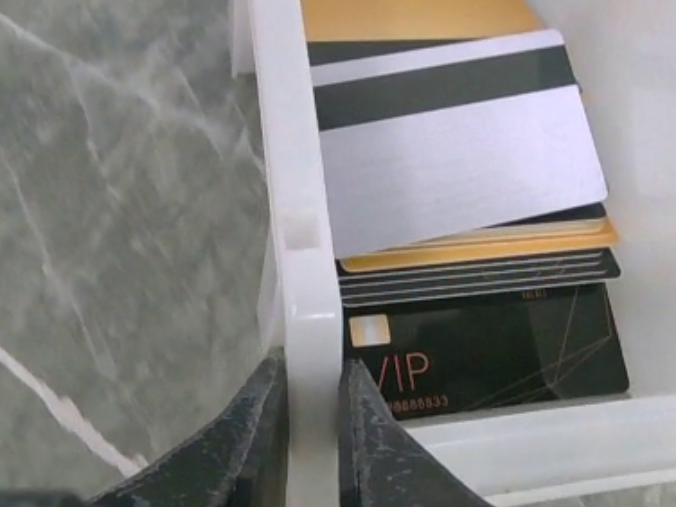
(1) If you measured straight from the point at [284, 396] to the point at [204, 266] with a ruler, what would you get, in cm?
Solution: ~9.3 cm
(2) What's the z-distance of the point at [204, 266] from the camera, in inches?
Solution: ~8.3 in
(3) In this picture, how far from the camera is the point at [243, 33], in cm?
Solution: ~21.9 cm
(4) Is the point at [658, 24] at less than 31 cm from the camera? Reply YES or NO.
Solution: YES
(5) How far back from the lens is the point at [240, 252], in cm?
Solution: ~21.5 cm
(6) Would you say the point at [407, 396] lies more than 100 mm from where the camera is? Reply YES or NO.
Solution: YES
